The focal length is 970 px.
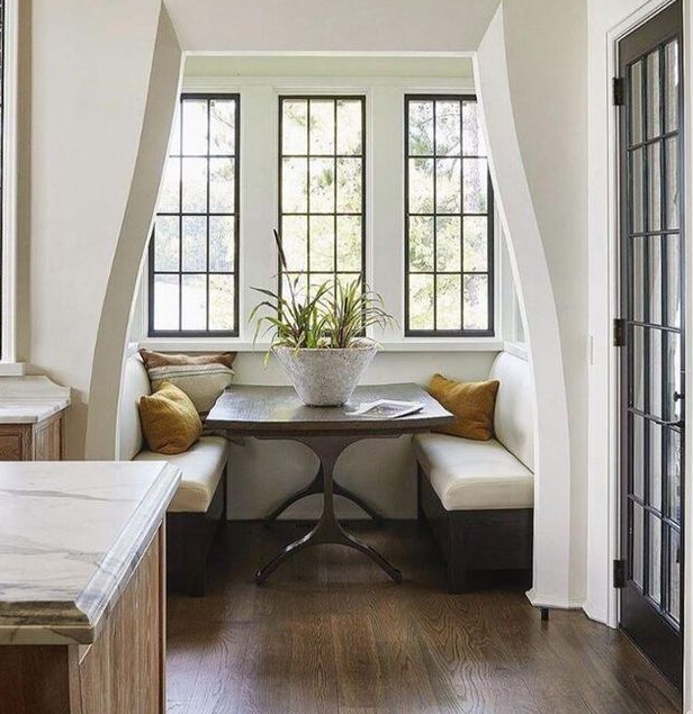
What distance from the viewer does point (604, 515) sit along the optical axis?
3830 mm

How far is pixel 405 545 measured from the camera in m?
5.21

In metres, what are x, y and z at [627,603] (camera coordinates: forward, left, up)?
(3.70, -1.07, -0.94)

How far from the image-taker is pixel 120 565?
1.30 m

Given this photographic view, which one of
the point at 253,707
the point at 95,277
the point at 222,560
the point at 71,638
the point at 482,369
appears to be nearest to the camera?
the point at 71,638

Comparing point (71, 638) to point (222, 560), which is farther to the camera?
point (222, 560)

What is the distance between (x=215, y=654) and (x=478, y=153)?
11.5ft

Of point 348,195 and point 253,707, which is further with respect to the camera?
point 348,195

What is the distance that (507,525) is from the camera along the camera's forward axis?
4340 mm

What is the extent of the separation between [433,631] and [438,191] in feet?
9.56

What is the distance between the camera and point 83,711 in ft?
4.05

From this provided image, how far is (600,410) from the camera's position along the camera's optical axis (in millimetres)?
3878

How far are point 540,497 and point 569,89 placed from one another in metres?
1.70

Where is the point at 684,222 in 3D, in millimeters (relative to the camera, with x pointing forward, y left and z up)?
(3058, -1062, 424)

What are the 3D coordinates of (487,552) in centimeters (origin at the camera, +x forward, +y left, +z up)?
(434, -63, -87)

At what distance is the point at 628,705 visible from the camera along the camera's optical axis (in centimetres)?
310

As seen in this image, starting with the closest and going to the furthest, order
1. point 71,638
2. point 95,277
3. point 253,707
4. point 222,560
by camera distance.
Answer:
point 71,638, point 253,707, point 95,277, point 222,560

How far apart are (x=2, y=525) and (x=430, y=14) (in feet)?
10.3

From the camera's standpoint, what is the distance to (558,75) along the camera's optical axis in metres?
3.98

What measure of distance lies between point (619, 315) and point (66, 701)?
9.69ft

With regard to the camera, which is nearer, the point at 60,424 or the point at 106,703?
the point at 106,703

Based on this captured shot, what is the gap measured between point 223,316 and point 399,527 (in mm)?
1637

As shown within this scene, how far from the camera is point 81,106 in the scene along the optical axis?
3888 millimetres
